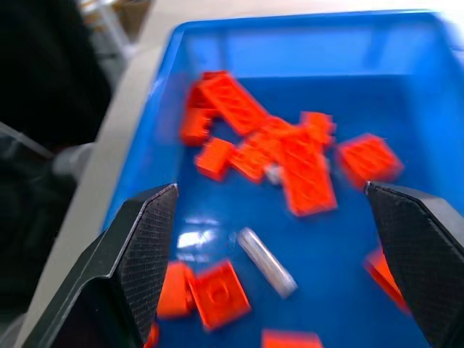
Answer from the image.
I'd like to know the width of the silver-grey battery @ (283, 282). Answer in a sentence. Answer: I'd say 0.5 in.
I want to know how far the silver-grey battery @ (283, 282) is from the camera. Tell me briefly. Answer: Somewhere near 6.8 in.
